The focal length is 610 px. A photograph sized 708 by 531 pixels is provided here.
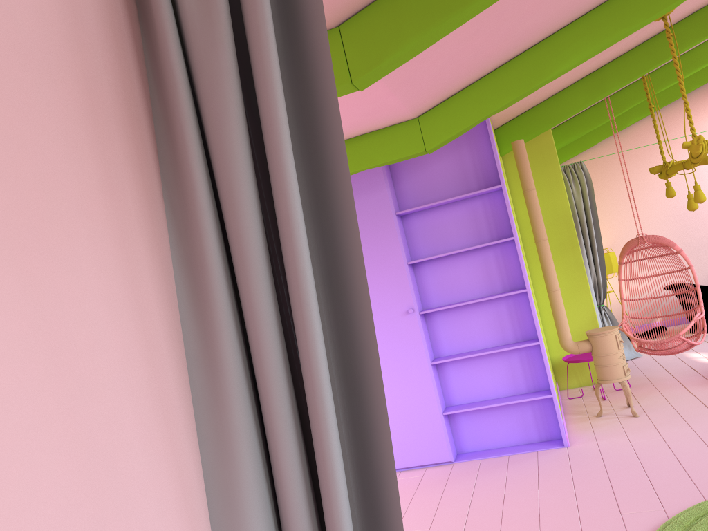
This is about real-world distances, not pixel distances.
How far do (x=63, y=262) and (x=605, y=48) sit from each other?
4.52 meters

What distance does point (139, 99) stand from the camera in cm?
114

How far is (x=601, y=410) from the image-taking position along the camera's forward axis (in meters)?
5.95

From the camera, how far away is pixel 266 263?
1.05 meters

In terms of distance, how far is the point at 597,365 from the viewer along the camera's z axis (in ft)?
19.3

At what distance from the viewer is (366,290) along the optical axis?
104cm

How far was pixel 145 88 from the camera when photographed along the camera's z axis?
1.17 m

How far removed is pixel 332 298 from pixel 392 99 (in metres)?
3.23

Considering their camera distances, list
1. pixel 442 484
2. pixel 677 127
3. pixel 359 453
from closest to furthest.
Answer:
pixel 359 453, pixel 442 484, pixel 677 127

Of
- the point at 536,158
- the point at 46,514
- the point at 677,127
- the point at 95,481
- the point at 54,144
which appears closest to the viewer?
the point at 46,514

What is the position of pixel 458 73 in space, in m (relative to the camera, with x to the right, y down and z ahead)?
(0.72, -1.38, 4.26)

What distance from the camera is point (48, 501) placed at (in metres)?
0.74

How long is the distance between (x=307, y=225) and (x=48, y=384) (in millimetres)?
538

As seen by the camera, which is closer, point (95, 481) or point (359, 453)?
point (95, 481)

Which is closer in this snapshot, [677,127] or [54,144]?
[54,144]

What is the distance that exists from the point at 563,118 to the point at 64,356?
633cm

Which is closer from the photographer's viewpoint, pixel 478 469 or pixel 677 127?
pixel 478 469

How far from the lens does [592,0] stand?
4201 millimetres

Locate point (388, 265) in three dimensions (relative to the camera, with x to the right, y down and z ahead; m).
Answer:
(0.32, -0.06, 5.65)

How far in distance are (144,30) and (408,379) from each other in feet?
15.6

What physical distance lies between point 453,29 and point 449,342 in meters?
3.51

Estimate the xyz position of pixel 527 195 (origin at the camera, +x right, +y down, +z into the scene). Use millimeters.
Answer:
(1703, -760, 6030)

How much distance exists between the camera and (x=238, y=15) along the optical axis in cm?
120
